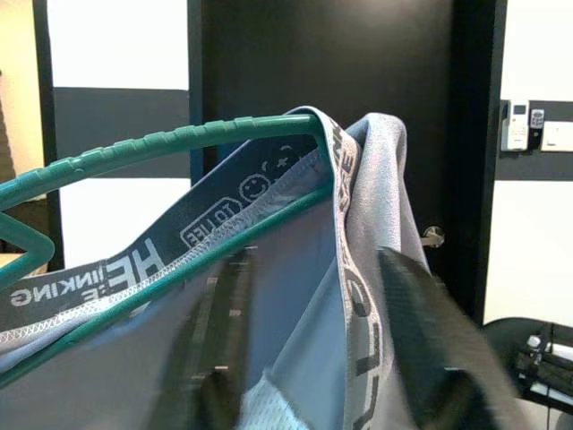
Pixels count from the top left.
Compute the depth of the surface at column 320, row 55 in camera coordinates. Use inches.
40.1 in.
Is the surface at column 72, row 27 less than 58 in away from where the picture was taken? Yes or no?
Yes.
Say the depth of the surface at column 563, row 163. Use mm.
998 mm.
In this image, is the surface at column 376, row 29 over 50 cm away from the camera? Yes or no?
Yes.
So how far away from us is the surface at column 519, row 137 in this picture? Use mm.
962 mm.
